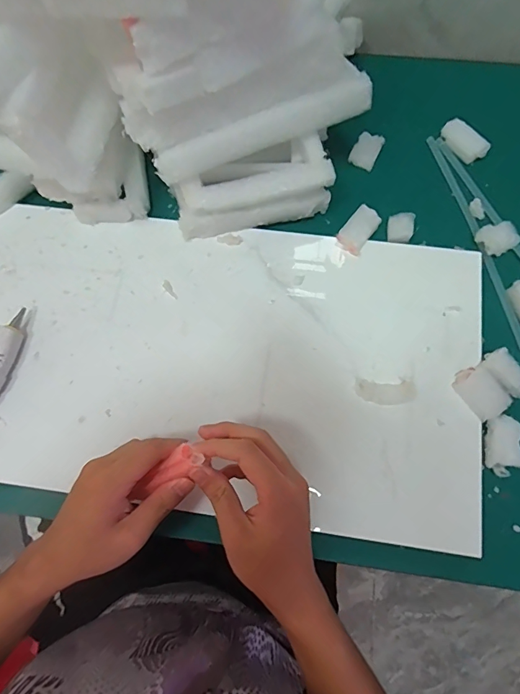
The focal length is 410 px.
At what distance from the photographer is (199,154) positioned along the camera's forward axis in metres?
0.389

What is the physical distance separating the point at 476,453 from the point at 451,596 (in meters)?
0.832

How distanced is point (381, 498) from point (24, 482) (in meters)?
0.338

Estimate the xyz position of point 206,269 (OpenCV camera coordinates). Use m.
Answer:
(-0.057, -0.083, 0.446)

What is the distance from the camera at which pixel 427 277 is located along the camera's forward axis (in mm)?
433

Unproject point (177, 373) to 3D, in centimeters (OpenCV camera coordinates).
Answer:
(-8.5, 2.7, 42.4)

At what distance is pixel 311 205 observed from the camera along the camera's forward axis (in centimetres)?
44.1

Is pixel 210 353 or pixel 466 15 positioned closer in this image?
pixel 210 353

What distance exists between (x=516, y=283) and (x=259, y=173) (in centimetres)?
28.6

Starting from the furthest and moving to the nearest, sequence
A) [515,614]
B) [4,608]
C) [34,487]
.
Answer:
[515,614]
[34,487]
[4,608]

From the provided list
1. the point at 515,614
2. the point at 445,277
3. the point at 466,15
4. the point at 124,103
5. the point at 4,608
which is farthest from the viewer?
the point at 515,614

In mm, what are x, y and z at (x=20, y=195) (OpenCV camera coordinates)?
(-270, -170, 469)

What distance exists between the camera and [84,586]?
0.500 metres

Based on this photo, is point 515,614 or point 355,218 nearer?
point 355,218

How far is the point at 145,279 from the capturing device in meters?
0.446

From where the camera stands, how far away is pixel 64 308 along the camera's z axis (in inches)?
17.36

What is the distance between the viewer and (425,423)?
1.280 feet

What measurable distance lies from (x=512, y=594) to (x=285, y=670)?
84.2 centimetres

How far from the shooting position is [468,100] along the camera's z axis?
19.65 inches

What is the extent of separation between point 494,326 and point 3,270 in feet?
1.699

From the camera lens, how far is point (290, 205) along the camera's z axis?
43.8 cm

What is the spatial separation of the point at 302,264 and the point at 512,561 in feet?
1.106

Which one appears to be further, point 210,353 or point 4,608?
point 210,353
